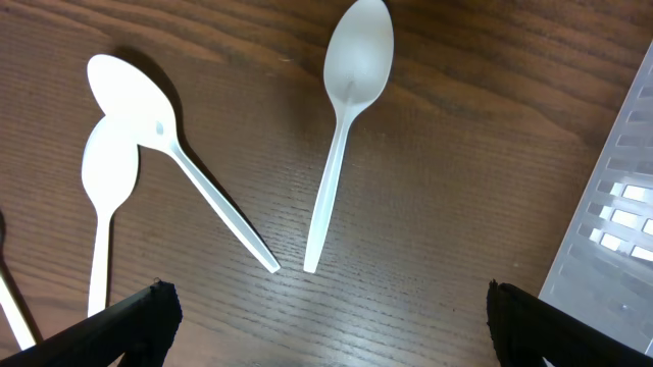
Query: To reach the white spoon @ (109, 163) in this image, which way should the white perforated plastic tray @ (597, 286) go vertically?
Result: up
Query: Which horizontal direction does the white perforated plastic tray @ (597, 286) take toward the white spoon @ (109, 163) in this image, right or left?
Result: left
